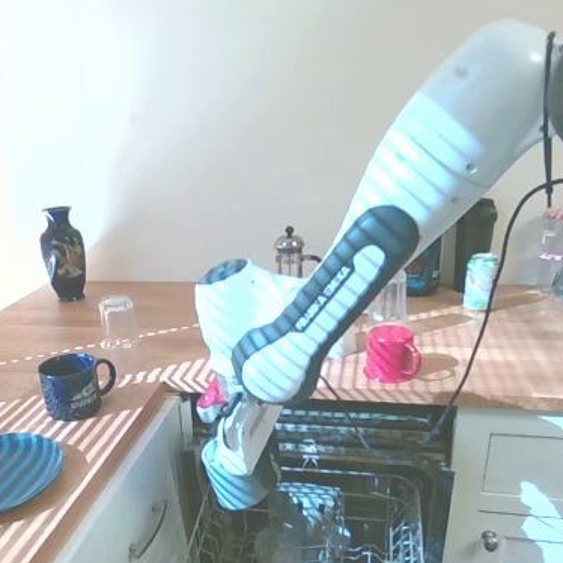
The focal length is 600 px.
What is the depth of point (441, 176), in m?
0.538
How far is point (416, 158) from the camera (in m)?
0.541
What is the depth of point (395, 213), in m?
0.548
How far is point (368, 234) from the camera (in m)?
0.556
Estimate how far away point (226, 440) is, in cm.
76.0
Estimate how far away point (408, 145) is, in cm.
54.4
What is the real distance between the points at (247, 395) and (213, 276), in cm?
16.3
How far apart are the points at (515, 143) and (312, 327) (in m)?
0.240
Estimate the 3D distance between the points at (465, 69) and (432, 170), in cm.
8.3
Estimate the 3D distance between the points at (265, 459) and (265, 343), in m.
0.290
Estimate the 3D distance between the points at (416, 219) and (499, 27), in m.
0.164
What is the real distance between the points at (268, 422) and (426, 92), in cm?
46.2
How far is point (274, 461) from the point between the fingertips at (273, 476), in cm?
3.8
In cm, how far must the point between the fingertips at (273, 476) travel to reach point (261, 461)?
4.8
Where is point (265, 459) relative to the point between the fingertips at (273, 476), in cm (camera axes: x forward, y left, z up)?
-3.9, 1.6, 3.2
